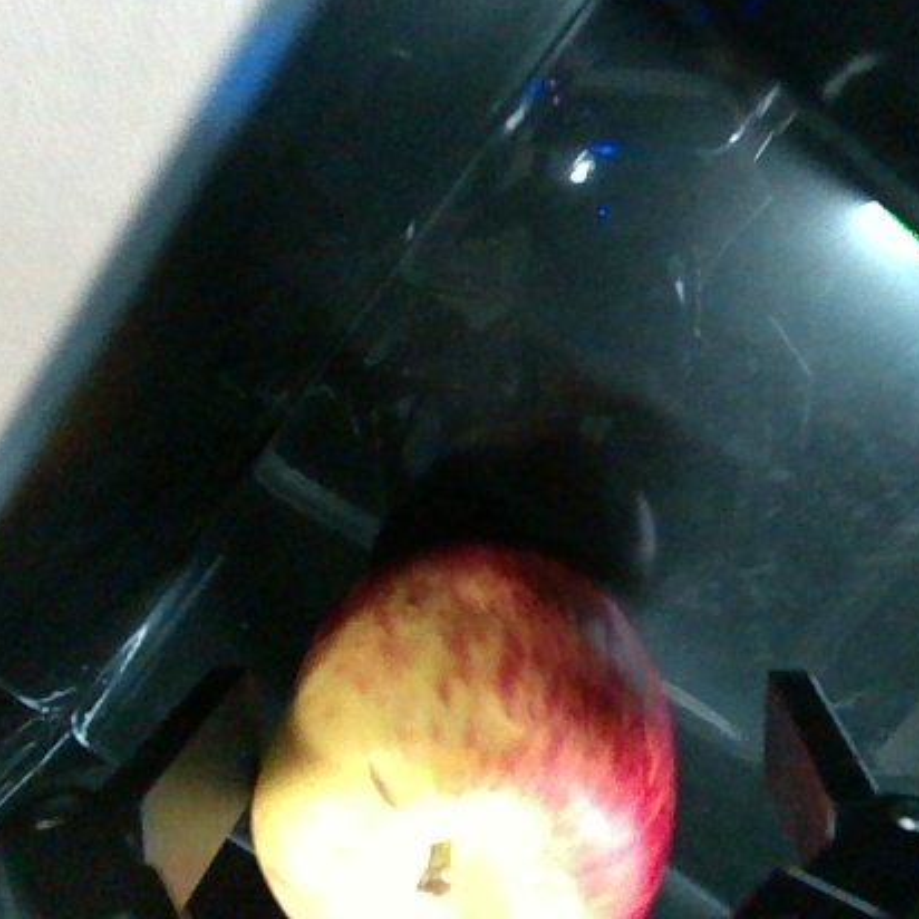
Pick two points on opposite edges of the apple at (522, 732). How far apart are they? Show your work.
Physical span ≈ 6.5 cm
Edge pixels: (277, 732), (672, 732)
Span in the image = 672 - 277 = 395 px
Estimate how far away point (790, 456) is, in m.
0.18
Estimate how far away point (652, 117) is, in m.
0.16
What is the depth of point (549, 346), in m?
0.17
